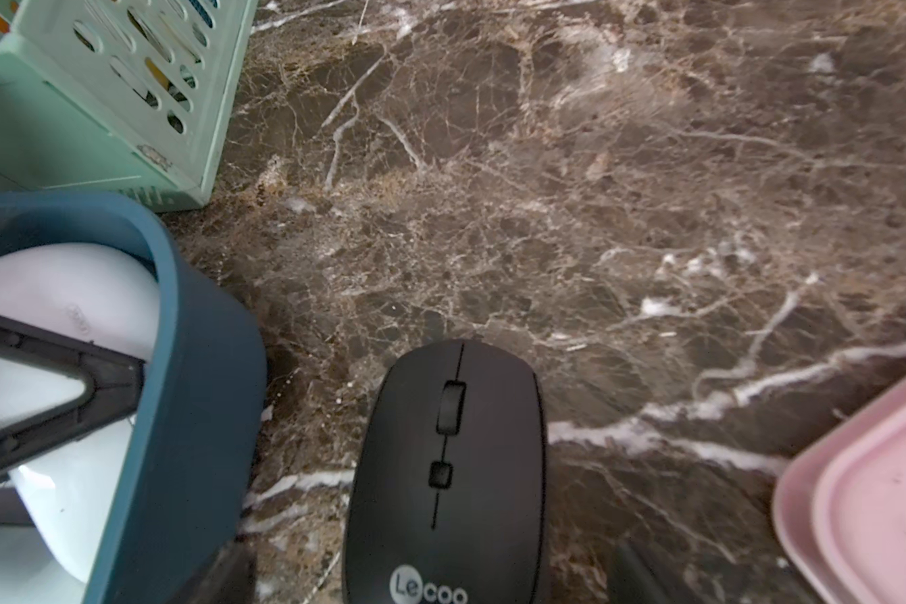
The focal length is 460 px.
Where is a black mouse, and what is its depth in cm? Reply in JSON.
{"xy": [444, 548], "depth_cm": 11.9}
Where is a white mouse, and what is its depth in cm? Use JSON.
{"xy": [74, 288], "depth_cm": 14.0}
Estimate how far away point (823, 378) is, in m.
0.134
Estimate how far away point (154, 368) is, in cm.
11.6
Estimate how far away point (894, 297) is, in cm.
13.6
